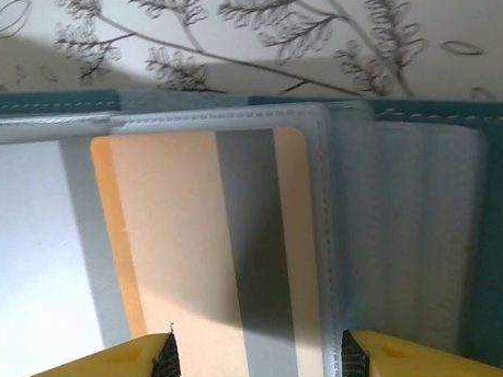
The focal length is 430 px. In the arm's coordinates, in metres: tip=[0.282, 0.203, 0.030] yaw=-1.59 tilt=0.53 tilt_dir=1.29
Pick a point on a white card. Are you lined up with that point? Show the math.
White card: pixel (0, 243)
Where the gripper would land: (267, 342)
Error right in the picture ≈ -0.077 m
Error up in the picture ≈ 0.013 m
Picture right, in the arm's axes = (cos(yaw), sin(yaw)) = (cos(-1.59), sin(-1.59)) = (-0.019, -1.000)
Picture up, in the arm's axes = (-sin(yaw), cos(yaw)) = (1.000, -0.019)
Move = error right × picture right + error up × picture up = -0.077 × (-0.019, -1.000) + 0.013 × (1.000, -0.019) = (0.014, 0.077) m
New position = tip + move = (0.282, 0.203) + (0.014, 0.077) = (0.296, 0.280) m
Length of the move = √(0.014² + 0.077²) = 0.078 m
Lined up (within 0.02 m)? 0.078 ≥ 0.02, so no
